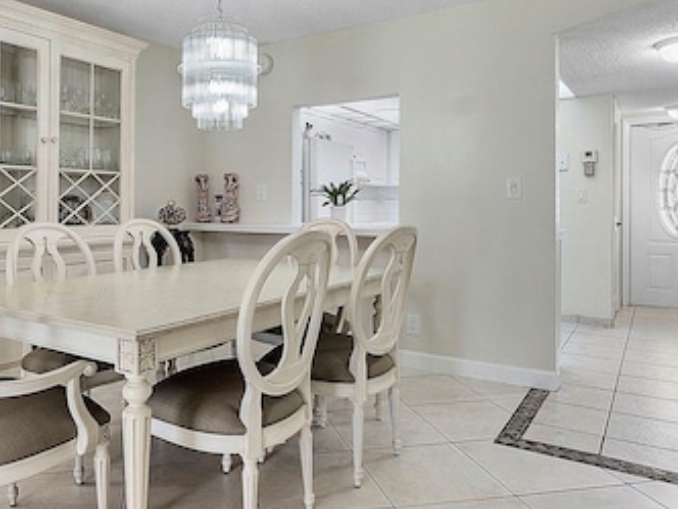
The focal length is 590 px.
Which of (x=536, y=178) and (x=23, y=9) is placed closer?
(x=23, y=9)

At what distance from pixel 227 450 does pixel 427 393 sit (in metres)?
1.87

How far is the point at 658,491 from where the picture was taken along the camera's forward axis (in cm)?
235

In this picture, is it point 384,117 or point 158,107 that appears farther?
point 384,117

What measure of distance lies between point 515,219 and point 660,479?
1.56m

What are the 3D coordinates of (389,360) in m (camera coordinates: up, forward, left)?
(-0.43, 2.51, -0.19)

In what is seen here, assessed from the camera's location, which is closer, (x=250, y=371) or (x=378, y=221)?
(x=250, y=371)

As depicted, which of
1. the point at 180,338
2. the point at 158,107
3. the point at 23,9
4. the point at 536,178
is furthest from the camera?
the point at 158,107

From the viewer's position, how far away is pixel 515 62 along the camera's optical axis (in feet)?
11.5

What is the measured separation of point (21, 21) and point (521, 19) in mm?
2766

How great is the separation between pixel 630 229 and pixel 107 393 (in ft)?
18.6

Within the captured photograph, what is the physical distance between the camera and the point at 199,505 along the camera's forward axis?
6.75 ft

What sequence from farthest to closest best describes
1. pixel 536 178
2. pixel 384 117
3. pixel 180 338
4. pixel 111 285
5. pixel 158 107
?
pixel 384 117 → pixel 158 107 → pixel 536 178 → pixel 111 285 → pixel 180 338

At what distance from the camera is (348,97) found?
4.03 m

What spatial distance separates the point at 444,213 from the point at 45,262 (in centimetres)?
239

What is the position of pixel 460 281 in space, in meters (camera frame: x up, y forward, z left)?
(-0.15, 3.76, -0.73)

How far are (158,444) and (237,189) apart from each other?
230 centimetres

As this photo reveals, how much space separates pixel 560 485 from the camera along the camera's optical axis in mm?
2360

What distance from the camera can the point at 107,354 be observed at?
59.6 inches

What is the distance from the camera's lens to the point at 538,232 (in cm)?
353

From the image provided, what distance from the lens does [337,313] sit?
3071 mm

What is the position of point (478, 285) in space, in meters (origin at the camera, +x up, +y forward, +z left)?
(-0.18, 3.72, -0.83)

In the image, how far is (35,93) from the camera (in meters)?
2.94
